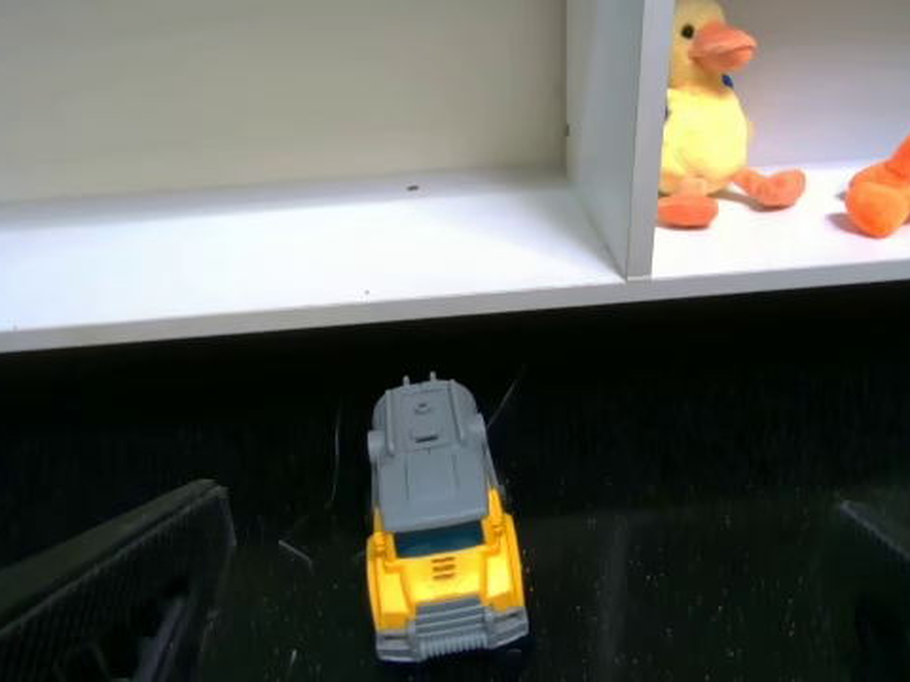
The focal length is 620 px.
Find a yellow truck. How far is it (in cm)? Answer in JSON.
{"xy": [444, 571], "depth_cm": 21.7}
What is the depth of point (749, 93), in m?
0.41
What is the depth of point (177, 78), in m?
0.41
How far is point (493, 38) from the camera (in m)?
0.41
